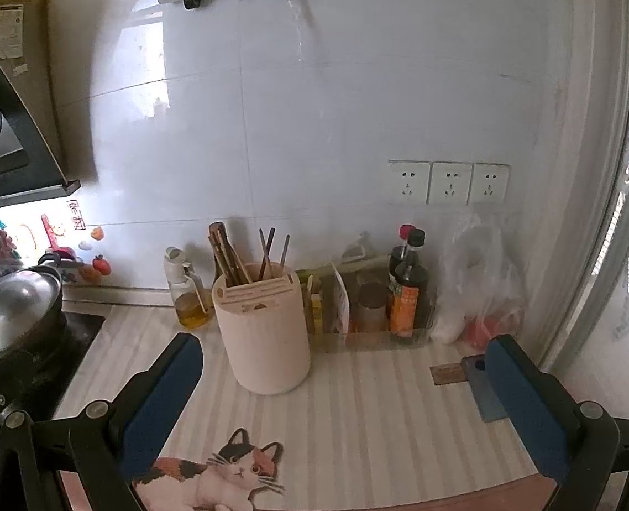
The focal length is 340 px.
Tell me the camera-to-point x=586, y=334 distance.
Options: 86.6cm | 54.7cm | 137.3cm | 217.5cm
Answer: 54.7cm
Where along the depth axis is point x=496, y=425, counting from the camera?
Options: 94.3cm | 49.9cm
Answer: 49.9cm
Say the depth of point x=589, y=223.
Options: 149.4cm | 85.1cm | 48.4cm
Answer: 48.4cm
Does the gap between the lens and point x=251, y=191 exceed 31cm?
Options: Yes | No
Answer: Yes
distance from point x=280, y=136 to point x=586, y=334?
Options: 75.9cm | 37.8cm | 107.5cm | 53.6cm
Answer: 75.9cm
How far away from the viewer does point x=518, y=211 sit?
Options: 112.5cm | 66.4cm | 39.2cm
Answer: 66.4cm
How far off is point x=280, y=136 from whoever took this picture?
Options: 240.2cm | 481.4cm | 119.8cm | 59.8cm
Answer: 59.8cm
